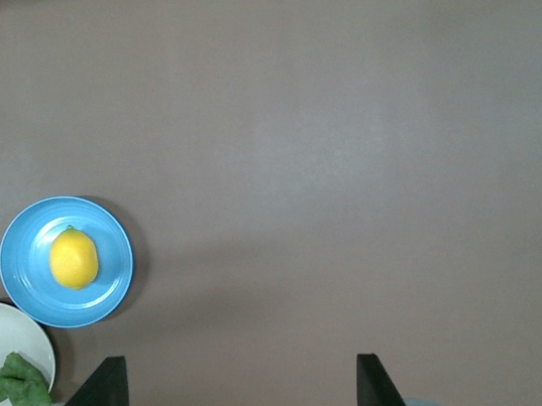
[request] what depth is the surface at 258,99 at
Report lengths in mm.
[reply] Approx. 601 mm.
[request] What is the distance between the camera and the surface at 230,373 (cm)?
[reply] Approx. 60.5 cm.
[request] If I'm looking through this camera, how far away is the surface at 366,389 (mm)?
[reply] Approx. 131 mm.
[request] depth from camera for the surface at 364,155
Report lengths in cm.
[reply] Approx. 60.5 cm.
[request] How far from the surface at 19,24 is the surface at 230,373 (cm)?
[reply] Approx. 62.5 cm.
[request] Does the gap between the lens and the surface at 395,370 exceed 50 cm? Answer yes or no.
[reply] Yes.
